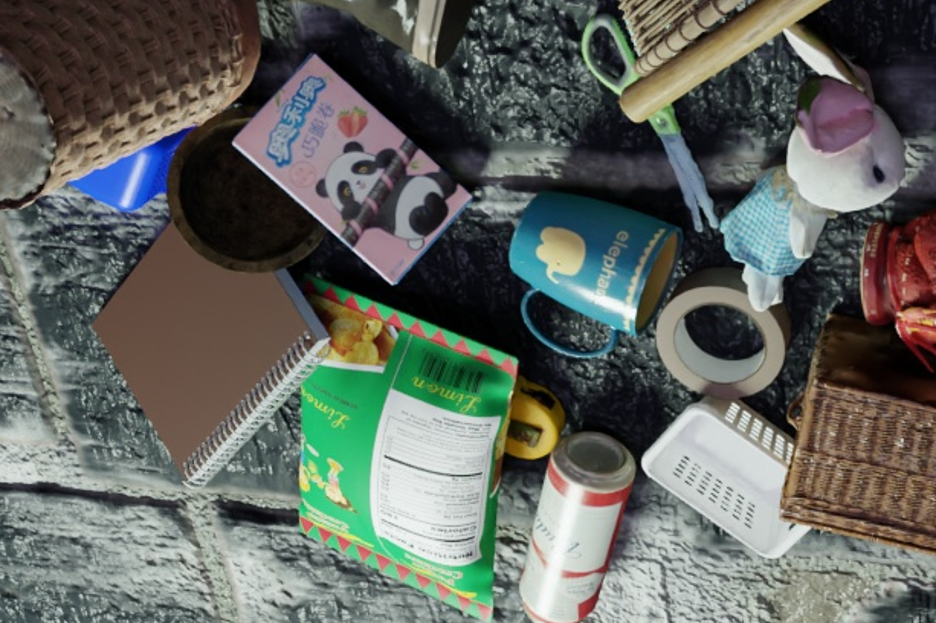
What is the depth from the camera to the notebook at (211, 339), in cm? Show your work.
Edge pixels: (289, 273), (152, 427)
Physical size parallel to the image plane ≈ 16.4 cm
Size in the image = √((289 - 152)² + (427 - 273)²) = 206 px
Focal length ≈ 1400 px
Depth = focal length × physical size / size in the image = 1400 × 16.4 / 206 = 111.5 cm
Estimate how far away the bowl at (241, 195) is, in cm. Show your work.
Edge pixels: (195, 128), (284, 268)
Physical size parallel to the image plane ≈ 12.3 cm
Size in the image = √((284 - 195)² + (268 - 128)²) = 166 px
Depth = focal length × physical size / size in the image = 1400 × 12.3 / 166 = 103.7 cm
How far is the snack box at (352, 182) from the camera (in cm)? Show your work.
Edge pixels: (272, 96), (435, 241)
Physical size parallel to the image plane ≈ 15.6 cm
Size in the image = √((435 - 272)² + (241 - 96)²) = 218 px
Depth = focal length × physical size / size in the image = 1400 × 15.6 / 218 = 100.2 cm
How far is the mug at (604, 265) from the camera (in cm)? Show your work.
Edge pixels: (508, 257), (676, 257)
Physical size parallel to the image plane ≈ 11.8 cm
Size in the image = 676 - 508 = 168 px
Depth = focal length × physical size / size in the image = 1400 × 11.8 / 168 = 98.3 cm
